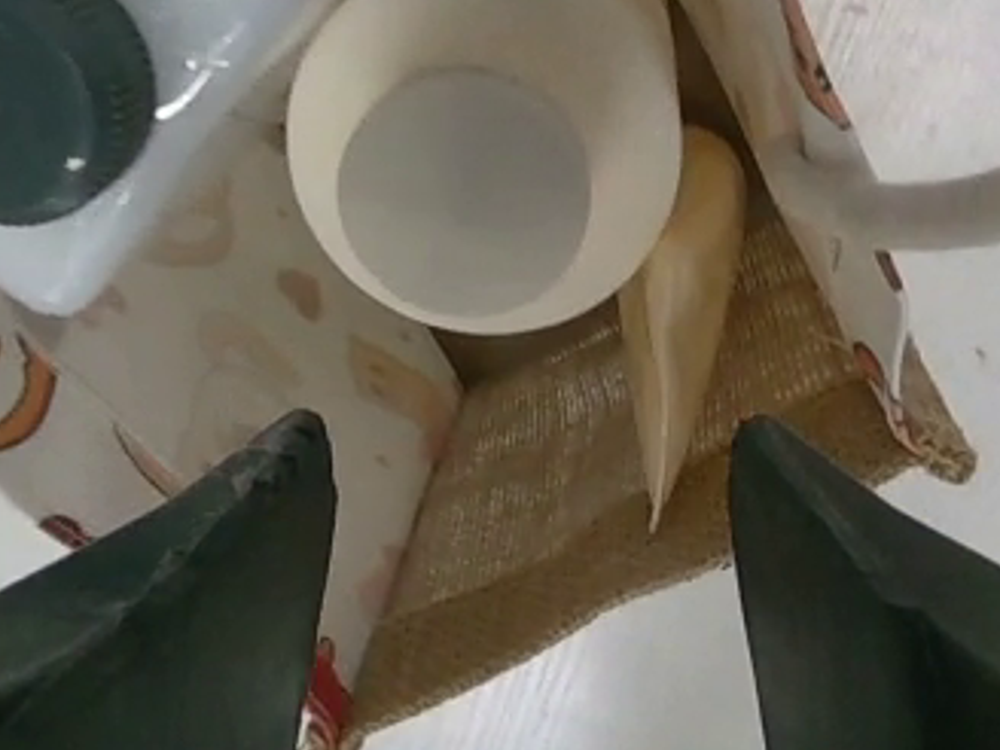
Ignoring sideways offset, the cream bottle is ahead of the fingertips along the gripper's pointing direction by 49 mm.
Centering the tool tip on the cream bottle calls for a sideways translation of 8 mm left.
